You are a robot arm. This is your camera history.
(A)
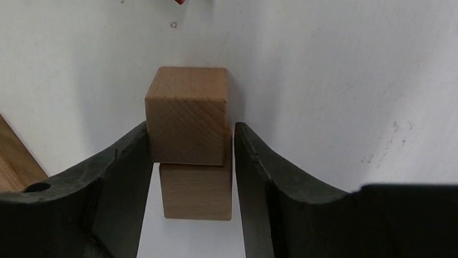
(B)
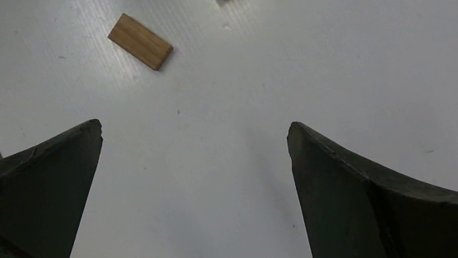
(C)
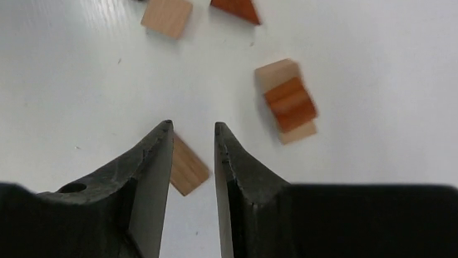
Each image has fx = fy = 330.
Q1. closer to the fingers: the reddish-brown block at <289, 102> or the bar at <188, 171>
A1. the reddish-brown block

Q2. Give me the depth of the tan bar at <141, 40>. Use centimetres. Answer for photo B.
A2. approximately 32.3 cm

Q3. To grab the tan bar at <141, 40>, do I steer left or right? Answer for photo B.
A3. left

